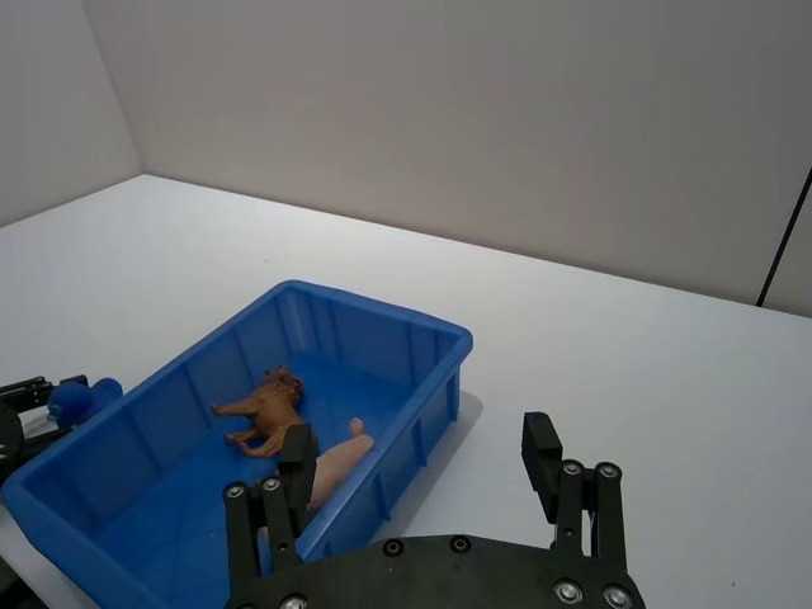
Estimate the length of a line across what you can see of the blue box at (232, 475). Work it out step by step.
Real size ≈ 25.1 cm
Edges: (76, 585), (451, 322)
Size in the image = √((451 − 76)² + (585 − 322)²) = 458 px
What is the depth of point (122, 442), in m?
0.317
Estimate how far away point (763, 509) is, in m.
0.299
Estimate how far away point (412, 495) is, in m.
0.325
